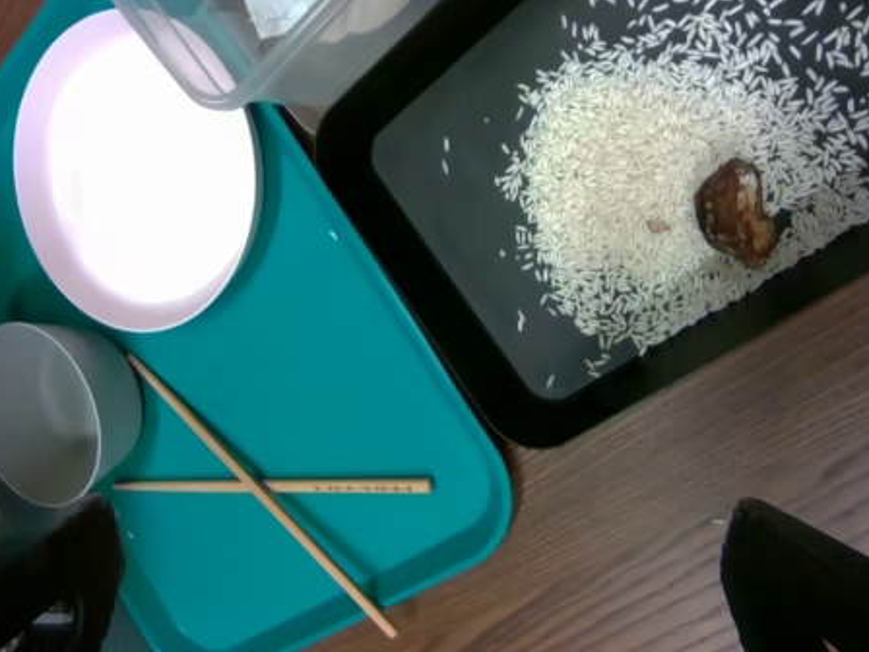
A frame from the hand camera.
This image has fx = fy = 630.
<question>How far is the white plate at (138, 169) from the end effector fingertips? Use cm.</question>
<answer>Approximately 35.7cm.</answer>
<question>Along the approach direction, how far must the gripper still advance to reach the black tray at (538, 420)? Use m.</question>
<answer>Around 0.186m forward.</answer>
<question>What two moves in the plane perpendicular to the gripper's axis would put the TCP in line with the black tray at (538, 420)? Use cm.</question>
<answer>It's 5.7cm to the right and 11.1cm down.</answer>
